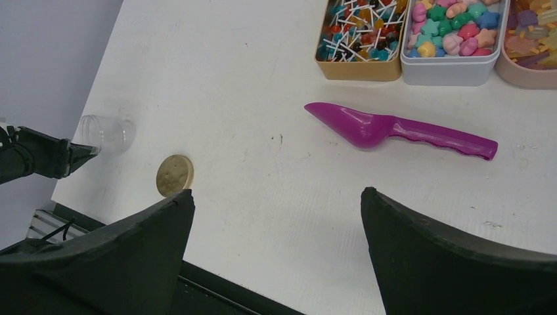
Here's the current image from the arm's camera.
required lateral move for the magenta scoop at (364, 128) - Right
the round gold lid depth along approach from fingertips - 233 mm
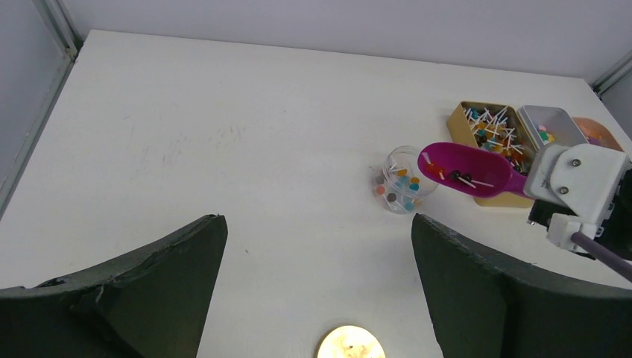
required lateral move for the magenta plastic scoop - Right
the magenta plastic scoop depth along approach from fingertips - 178 mm
